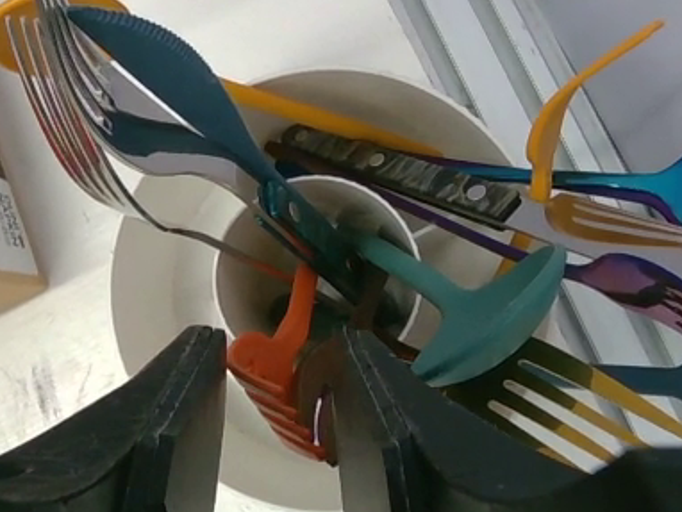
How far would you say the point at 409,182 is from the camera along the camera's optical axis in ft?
0.779

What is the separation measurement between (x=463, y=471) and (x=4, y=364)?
0.315 m

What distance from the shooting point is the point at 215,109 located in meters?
0.156

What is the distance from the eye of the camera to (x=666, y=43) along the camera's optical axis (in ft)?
0.943

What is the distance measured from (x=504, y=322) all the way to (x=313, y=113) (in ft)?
0.459

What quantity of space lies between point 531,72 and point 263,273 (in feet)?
0.670

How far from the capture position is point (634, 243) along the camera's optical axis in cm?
18.3

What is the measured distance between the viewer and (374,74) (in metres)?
0.241

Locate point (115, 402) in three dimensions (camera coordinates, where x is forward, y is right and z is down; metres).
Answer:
(0.096, -0.031, 0.020)

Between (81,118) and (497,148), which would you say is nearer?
(81,118)

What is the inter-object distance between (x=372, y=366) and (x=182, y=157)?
0.235 ft

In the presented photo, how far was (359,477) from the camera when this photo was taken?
112 mm

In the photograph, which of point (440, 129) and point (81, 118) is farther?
point (440, 129)

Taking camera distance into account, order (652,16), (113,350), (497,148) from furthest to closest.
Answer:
1. (113,350)
2. (652,16)
3. (497,148)

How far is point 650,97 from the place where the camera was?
31.3 cm

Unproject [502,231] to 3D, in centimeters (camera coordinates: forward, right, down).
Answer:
(21.1, 4.7, -0.7)

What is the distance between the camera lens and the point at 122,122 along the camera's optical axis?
0.466 ft

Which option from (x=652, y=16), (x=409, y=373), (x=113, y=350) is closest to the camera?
(x=409, y=373)

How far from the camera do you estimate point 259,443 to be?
0.275 metres

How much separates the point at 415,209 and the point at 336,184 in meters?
0.032

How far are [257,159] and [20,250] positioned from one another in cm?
19.2

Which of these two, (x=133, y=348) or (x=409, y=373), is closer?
(x=409, y=373)

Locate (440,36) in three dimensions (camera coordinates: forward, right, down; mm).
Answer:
(353, 49, -109)
